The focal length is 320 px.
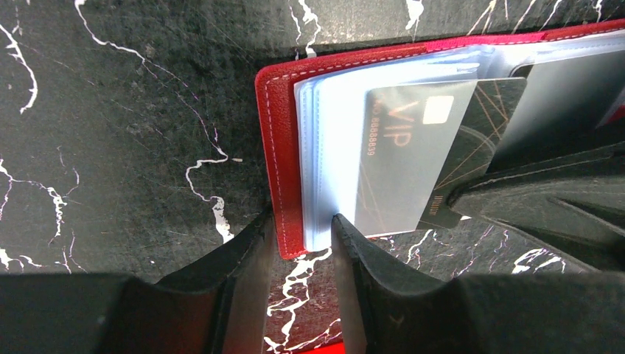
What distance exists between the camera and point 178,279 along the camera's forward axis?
0.235 ft

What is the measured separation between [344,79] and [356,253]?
54 millimetres

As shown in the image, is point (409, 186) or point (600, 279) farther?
point (409, 186)

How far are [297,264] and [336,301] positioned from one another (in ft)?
0.205

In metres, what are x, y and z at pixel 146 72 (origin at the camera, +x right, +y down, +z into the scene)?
(-0.048, -0.032, 0.094)

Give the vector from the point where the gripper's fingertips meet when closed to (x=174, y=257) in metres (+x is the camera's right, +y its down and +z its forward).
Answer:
(-0.062, 0.020, 0.004)

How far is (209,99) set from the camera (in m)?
0.104

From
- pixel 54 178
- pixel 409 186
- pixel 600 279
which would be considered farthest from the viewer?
pixel 409 186

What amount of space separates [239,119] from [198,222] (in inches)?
2.17

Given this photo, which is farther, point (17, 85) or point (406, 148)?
point (406, 148)

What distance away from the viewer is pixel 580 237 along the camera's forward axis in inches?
5.27

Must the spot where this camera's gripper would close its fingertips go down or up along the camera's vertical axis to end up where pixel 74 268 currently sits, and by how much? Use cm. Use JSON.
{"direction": "down", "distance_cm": 2.2}

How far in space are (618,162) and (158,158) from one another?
164 millimetres

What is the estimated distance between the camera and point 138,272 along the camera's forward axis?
0.510 feet

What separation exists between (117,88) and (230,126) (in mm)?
36

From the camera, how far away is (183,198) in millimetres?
130

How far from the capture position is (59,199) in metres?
0.117

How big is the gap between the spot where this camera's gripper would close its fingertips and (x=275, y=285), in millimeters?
65

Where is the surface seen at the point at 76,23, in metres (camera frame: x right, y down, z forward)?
(-0.060, -0.041, 0.082)

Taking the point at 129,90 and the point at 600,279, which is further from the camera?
the point at 129,90

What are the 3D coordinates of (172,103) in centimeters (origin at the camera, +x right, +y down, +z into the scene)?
(-4.3, -2.5, 10.2)

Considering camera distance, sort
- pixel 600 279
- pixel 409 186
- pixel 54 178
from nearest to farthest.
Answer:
pixel 600 279
pixel 54 178
pixel 409 186

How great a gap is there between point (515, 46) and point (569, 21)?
2.5cm

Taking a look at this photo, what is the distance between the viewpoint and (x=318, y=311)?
23.0cm

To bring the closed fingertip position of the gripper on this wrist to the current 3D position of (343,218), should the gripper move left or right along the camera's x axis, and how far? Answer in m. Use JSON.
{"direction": "right", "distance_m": 0.018}

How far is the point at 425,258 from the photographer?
0.695 feet

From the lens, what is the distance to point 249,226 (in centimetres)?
12.1
